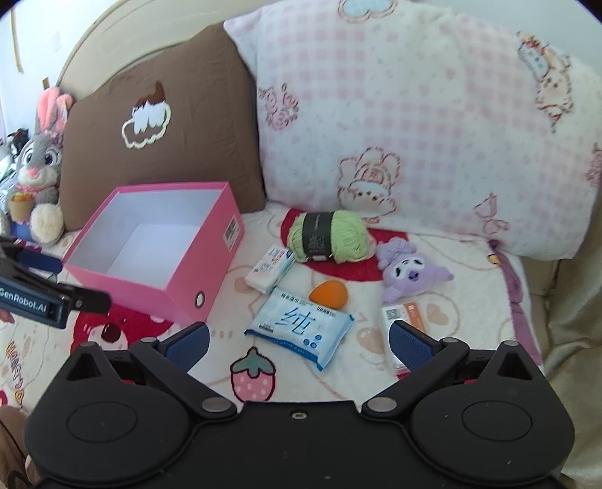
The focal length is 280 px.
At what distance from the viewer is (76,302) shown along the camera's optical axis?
0.497 ft

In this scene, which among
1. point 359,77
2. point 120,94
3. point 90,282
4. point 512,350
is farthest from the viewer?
point 120,94

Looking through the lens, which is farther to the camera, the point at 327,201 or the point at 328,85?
the point at 327,201

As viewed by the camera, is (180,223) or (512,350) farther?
(180,223)

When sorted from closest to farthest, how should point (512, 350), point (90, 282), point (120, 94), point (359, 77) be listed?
point (512, 350)
point (359, 77)
point (90, 282)
point (120, 94)

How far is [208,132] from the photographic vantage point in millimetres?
425

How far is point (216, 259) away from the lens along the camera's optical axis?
0.41 meters

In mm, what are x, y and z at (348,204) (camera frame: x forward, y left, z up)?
(457, -84, 95)

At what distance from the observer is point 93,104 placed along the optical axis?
48.8 cm

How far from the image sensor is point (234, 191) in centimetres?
49.7

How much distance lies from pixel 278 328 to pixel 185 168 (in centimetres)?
33.1

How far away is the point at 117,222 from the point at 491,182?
703mm

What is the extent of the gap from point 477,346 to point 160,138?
24.07 inches

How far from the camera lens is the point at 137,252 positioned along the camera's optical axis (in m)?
0.51

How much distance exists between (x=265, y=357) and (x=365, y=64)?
1.371 feet

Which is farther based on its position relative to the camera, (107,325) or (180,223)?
(180,223)

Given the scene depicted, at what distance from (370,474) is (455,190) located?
436 millimetres

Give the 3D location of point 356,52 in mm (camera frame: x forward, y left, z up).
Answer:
(297, -80, 282)

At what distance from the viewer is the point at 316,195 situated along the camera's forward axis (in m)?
0.47

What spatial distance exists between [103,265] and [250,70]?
0.47 m

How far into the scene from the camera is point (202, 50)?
35.7cm

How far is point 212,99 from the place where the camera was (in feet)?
1.29

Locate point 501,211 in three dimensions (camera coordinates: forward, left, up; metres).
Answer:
(0.361, -0.327, 0.080)
